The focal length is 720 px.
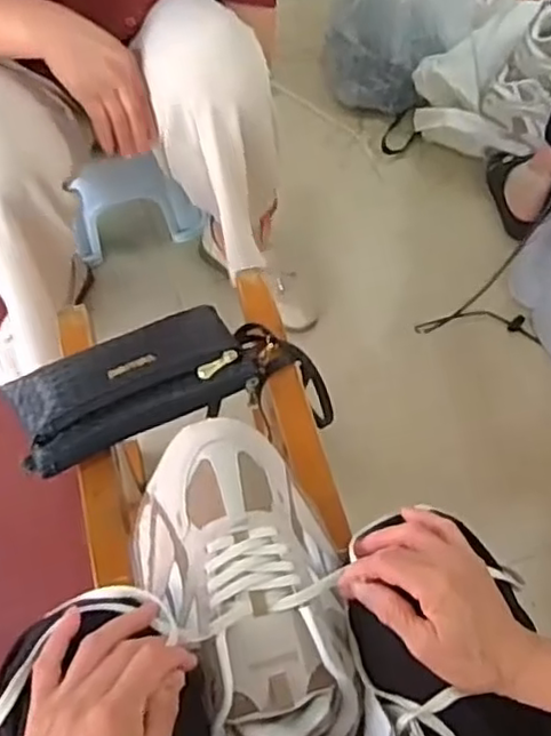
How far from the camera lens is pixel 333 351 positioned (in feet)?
3.72

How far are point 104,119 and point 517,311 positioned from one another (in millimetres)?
690

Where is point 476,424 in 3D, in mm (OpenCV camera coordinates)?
(302, 85, 1068)

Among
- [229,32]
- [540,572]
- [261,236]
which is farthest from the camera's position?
[261,236]

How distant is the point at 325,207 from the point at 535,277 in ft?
1.32

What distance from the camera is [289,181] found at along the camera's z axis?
54.43 inches

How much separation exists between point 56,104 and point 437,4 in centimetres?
96.1

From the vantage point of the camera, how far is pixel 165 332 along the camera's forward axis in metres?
0.71

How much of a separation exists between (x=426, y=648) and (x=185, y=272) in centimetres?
88.7

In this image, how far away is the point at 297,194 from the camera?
135.9cm

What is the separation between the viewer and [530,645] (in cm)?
45.0

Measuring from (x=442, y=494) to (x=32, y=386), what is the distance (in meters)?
0.60

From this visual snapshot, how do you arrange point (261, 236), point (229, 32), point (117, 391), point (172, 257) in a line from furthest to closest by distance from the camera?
point (172, 257)
point (261, 236)
point (229, 32)
point (117, 391)

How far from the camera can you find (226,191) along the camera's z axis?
833 mm

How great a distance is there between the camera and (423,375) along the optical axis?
111.2 centimetres

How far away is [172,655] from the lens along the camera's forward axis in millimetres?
443

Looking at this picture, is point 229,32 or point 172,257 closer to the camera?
point 229,32

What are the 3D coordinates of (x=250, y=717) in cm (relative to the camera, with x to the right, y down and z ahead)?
(-1.6, 23.7, 48.8)

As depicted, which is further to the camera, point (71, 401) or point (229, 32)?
point (229, 32)

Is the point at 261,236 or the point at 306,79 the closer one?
the point at 261,236

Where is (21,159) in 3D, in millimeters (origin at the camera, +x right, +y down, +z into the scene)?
(-254, -209, 756)

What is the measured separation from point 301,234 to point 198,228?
0.18 metres

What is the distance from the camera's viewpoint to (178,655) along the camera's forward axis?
1.475ft
